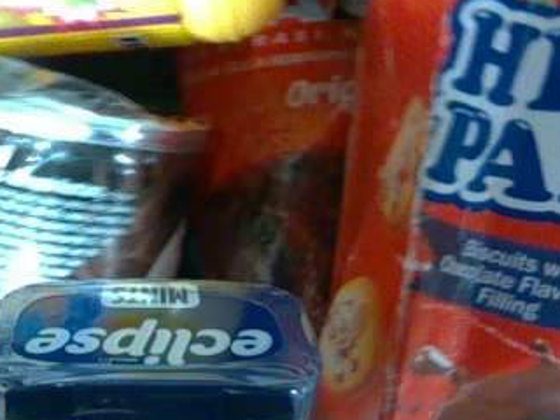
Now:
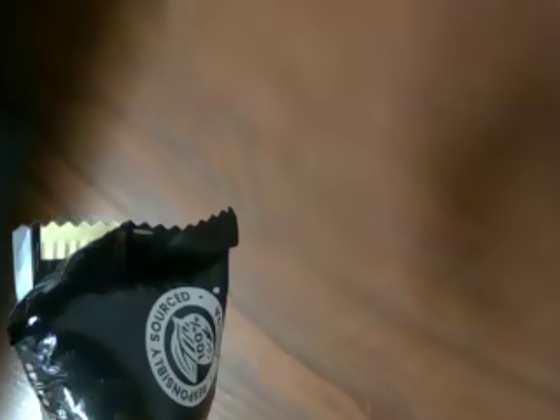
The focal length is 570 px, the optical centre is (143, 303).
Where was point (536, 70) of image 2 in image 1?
out of view
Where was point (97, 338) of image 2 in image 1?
moved
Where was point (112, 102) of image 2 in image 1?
out of view
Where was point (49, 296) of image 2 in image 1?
moved
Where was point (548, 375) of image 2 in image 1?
out of view
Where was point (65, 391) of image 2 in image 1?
moved
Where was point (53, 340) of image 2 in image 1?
moved
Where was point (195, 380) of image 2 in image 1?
moved
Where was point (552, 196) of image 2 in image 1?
out of view
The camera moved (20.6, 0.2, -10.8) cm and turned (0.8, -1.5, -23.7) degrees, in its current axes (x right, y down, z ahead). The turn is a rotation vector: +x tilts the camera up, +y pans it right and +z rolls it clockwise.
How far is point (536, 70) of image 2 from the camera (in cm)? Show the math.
Same point in image 1: out of view, so can't triangulate
Depth by eye ~ 17.4 cm
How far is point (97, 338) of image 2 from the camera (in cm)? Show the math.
Same point in image 1: it moved, so can't triangulate
Depth by eye ~ 7.9 cm
